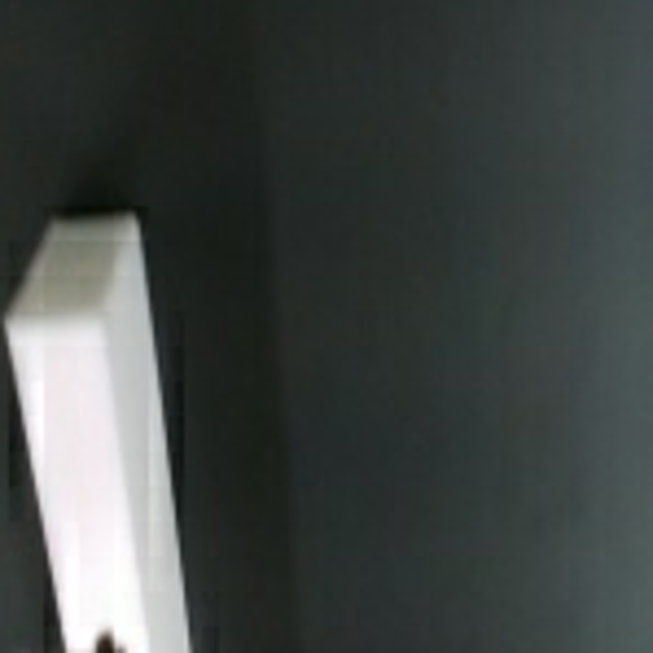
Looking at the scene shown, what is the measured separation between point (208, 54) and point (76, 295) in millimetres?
44

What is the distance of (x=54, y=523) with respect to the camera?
167mm

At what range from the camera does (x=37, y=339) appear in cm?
15.6

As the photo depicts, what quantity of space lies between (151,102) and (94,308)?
0.033 metres

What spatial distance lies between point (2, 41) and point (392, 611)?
0.136 meters

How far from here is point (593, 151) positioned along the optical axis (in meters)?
0.173

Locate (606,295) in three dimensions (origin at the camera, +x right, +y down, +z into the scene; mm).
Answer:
(75, -5, 183)

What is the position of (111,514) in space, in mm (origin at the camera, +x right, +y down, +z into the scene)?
(-51, 25, 167)

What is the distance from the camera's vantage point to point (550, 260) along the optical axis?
180 mm

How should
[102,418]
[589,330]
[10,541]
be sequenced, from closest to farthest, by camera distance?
[102,418], [589,330], [10,541]

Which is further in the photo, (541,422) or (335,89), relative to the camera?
(541,422)

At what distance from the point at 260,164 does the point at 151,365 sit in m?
0.044

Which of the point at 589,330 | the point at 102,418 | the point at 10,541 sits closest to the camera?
the point at 102,418

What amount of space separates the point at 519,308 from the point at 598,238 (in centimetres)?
2.3

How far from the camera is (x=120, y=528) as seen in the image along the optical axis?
0.550 feet

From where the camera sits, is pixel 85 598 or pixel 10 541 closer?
pixel 85 598

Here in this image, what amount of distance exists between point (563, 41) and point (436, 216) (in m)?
0.039

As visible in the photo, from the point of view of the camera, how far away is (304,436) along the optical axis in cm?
19.5

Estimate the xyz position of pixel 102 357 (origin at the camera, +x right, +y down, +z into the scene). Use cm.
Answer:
(-5.0, 0.4, 15.7)

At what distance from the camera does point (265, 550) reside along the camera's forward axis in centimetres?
20.5

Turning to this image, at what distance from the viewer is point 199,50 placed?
0.553ft

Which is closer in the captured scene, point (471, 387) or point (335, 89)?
point (335, 89)

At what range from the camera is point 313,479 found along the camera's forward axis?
0.199 m
